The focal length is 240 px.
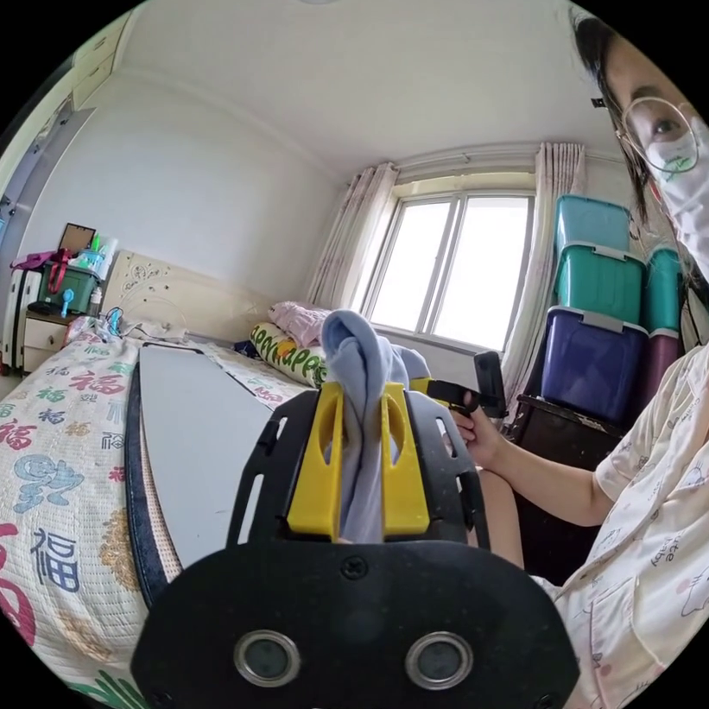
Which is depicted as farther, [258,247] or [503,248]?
[258,247]

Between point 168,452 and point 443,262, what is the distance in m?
2.721

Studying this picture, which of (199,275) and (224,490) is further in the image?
(199,275)

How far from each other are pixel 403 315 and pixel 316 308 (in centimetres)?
97.1

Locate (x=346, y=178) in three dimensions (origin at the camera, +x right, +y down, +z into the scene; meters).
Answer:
(-0.145, -2.835, 3.341)

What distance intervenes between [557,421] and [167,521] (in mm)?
1279

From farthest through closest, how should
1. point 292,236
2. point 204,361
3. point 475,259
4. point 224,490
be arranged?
point 292,236
point 475,259
point 204,361
point 224,490

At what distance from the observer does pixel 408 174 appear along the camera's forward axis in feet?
8.909

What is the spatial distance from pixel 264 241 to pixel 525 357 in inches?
122.41

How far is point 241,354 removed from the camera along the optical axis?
8.165 ft

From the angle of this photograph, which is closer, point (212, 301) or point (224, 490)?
point (224, 490)

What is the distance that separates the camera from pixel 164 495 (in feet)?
1.141

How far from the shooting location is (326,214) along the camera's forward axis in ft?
11.226

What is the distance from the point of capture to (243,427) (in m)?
0.808

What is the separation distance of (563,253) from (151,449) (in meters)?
1.870

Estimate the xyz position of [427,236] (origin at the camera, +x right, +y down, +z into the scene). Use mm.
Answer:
(867, -1441, 2667)

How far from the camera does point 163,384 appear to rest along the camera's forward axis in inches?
35.43

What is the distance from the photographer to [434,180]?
2505 millimetres

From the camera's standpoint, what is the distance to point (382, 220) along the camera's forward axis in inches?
112.55

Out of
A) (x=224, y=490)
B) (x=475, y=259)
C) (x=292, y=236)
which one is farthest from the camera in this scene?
(x=292, y=236)

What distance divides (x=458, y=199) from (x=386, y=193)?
91.2 cm

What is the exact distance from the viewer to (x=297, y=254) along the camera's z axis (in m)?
3.243

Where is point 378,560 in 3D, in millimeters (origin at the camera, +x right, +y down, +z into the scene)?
(5, 47, 43)
